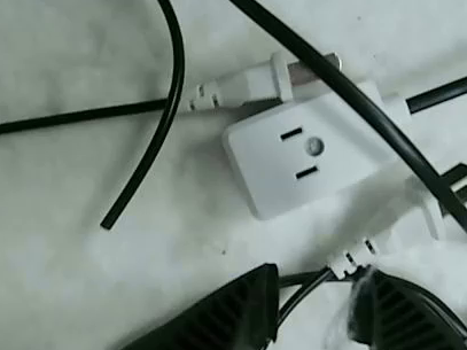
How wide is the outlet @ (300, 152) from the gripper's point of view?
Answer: 2.8 centimeters.
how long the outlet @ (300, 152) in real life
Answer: 4.0 centimeters.
